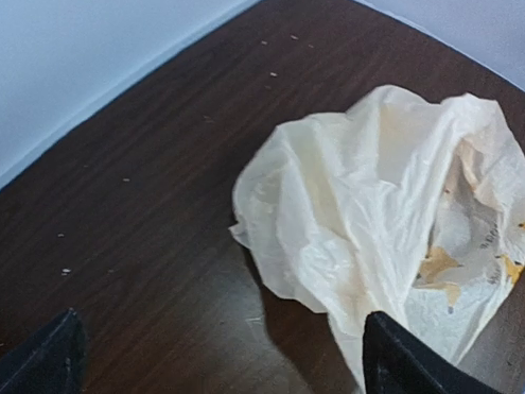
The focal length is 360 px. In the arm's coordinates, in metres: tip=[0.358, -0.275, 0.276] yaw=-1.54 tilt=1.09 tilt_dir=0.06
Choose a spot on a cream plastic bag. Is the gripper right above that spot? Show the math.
Cream plastic bag: pixel (391, 205)
Where the gripper would land: (237, 372)
Gap right in the picture ≈ 0.120 m
Gap up in the picture ≈ 0.103 m
Picture right, in the arm's axes = (cos(yaw), sin(yaw)) = (cos(-1.54), sin(-1.54)) = (0.031, -1.000)
Picture up, in the arm's axes = (-sin(yaw), cos(yaw)) = (1.000, 0.031)
Move = gap right × picture right + gap up × picture up = 0.120 × (0.031, -1.000) + 0.103 × (1.000, 0.031) = (0.107, -0.117) m
New position = tip + move = (0.358, -0.275) + (0.107, -0.117) = (0.465, -0.392) m
Distance to move = √(0.107² + (-0.117)²) = 0.159 m
Lined up (within 0.02 m)? 0.159 ≥ 0.02, so no
